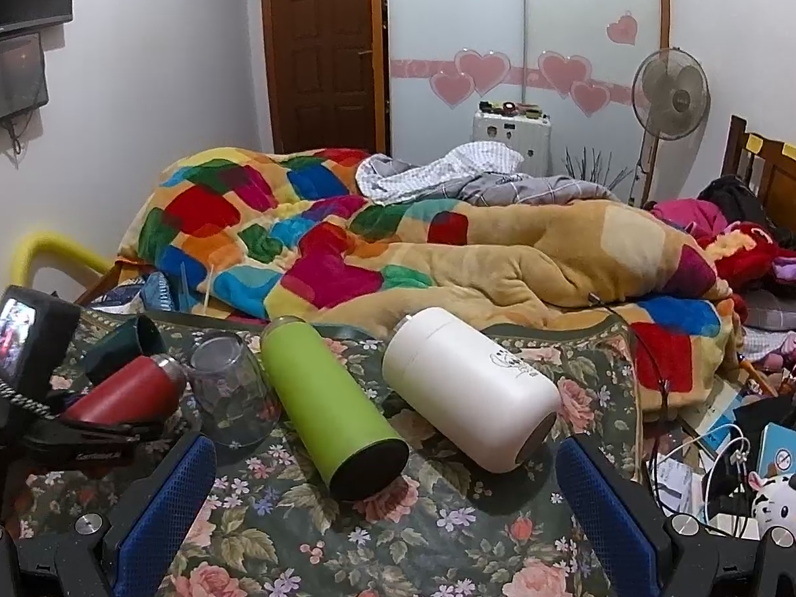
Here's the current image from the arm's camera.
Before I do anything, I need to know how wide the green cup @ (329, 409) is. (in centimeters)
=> My estimate is 6.4 cm.
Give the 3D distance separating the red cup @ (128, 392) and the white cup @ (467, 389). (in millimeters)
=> Around 264 mm, point to point.
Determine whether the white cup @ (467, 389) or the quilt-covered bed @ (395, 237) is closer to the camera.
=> That's the white cup.
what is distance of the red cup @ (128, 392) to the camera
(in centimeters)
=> About 27.7 cm.
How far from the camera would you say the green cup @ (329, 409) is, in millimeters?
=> It's 294 mm away.
